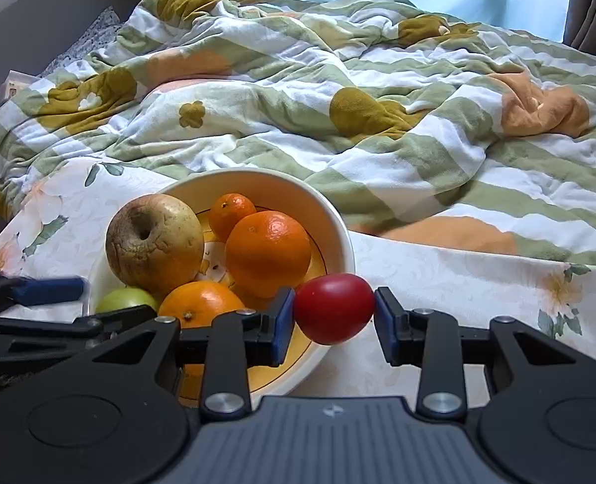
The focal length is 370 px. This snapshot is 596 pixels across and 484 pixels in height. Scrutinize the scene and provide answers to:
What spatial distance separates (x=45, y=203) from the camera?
37.3cm

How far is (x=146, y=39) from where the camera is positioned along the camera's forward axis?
925 mm

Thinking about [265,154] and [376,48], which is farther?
[376,48]

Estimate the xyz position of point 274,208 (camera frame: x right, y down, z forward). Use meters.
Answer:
(-0.018, -0.025, 0.281)

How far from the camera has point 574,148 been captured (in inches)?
20.25

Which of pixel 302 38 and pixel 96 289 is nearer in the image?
pixel 96 289

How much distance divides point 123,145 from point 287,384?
71.4 cm

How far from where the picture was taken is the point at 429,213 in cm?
48.4

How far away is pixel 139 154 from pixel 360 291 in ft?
2.340

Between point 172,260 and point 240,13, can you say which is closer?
point 172,260

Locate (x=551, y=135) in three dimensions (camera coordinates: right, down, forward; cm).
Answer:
(46.4, -18.8, 54.4)

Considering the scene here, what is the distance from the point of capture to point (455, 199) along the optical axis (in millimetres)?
502

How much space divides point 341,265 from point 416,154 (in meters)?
0.309

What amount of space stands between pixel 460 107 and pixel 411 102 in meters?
0.139

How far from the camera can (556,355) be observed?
0.067m

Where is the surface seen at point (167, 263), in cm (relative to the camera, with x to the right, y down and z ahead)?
(-8.2, 1.5, 22.3)

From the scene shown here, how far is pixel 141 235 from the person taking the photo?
0.756ft

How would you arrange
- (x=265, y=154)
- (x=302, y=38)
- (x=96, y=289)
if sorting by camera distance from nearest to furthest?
(x=96, y=289)
(x=265, y=154)
(x=302, y=38)

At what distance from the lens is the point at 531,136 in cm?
55.4

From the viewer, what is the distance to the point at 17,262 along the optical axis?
1.060 feet

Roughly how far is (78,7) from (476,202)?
149.7 cm

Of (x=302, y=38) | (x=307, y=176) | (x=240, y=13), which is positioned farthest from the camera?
(x=240, y=13)

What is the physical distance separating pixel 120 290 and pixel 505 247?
396 millimetres
